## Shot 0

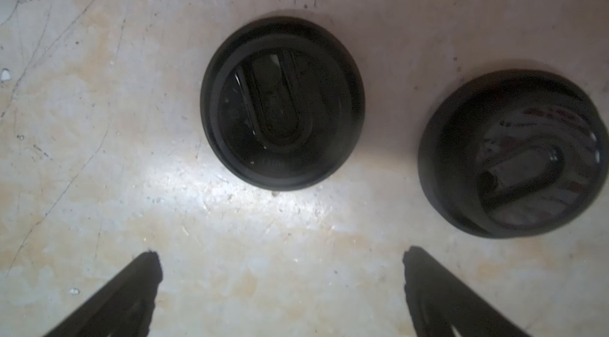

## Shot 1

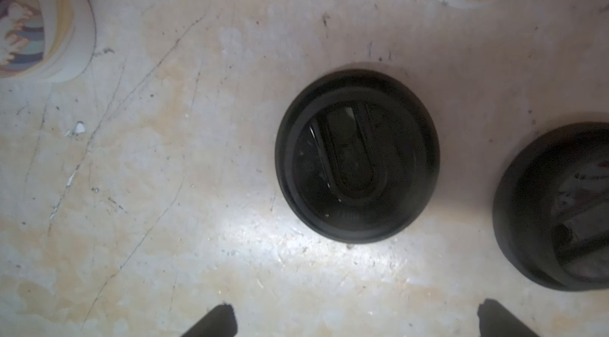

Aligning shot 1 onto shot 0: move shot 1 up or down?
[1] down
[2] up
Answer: 2
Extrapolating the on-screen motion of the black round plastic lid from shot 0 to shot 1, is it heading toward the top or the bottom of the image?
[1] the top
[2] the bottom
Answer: 2
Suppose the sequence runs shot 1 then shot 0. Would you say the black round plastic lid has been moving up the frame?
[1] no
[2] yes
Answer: 2
